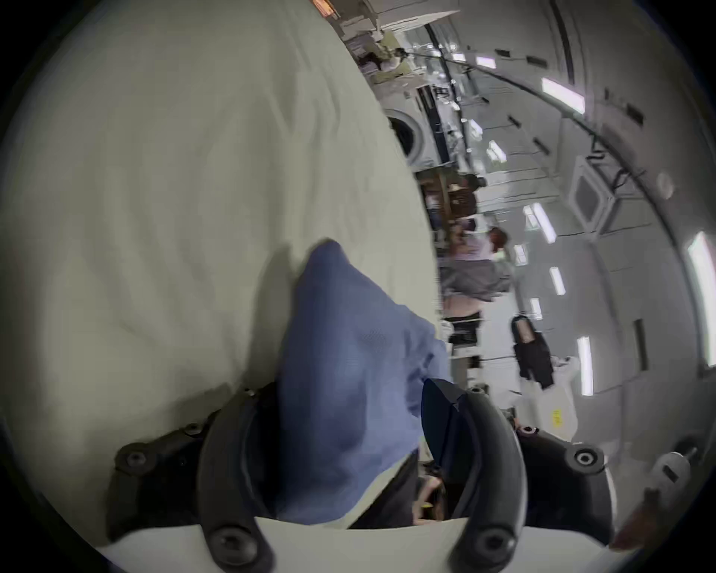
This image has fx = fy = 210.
- Judging from the image, how far is the surface at (470, 245) from the surface at (473, 332)?
1) 5.9 meters
2) 12.7 meters
3) 8.6 meters
- 1) 5.9 meters
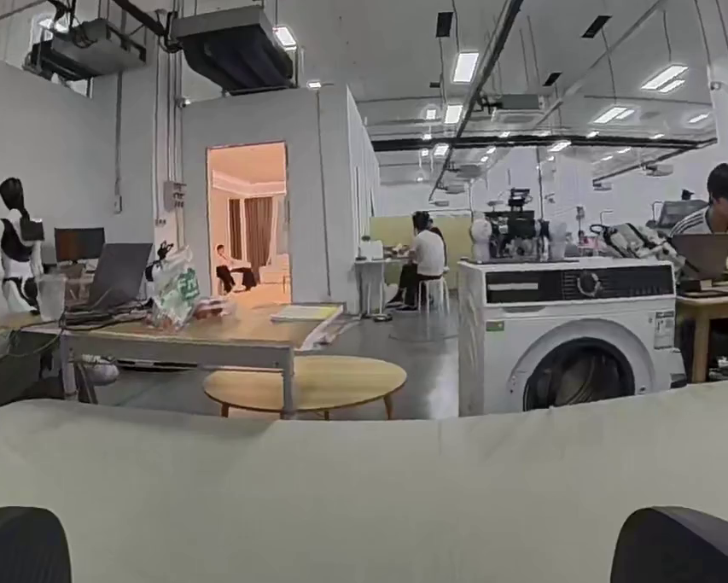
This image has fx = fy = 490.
- Judging from the image, how far is the surface at (16, 0) from the surface at (76, 244)?
1) 3.3 meters
2) 4.7 meters
3) 1.6 meters
4) 2.3 meters
- 1) 3.3 meters
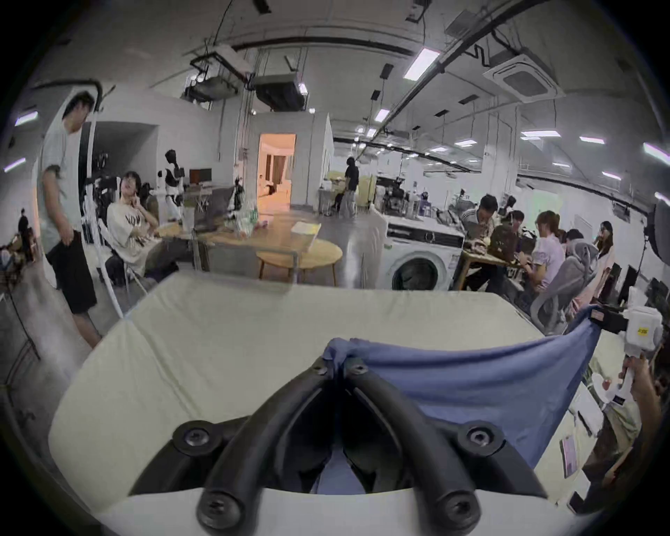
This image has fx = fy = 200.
- Judging from the image, how far is the surface at (285, 266) from the surface at (259, 287)?
1) 0.5 meters
2) 0.3 meters
- 1) 0.5 meters
